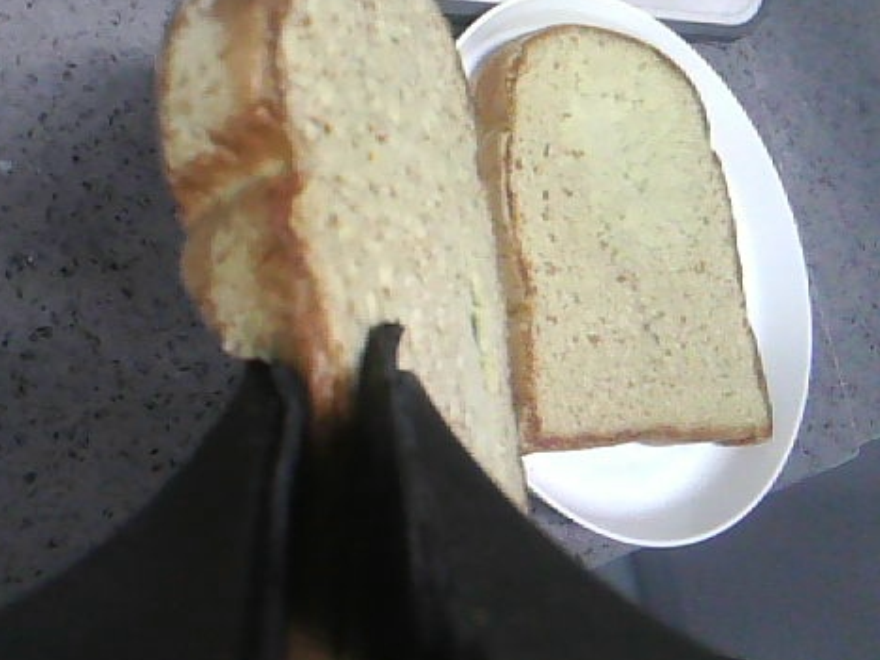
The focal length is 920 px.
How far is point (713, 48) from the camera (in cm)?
39.9
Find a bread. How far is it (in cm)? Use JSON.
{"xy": [634, 349], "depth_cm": 29.2}
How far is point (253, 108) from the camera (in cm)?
11.8
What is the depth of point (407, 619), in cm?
7.5
